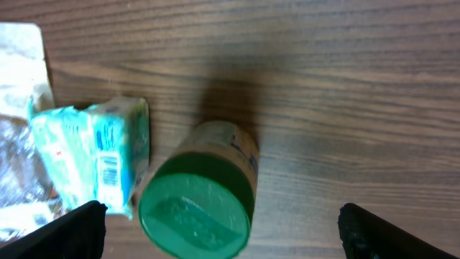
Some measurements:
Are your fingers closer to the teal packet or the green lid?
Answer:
the green lid
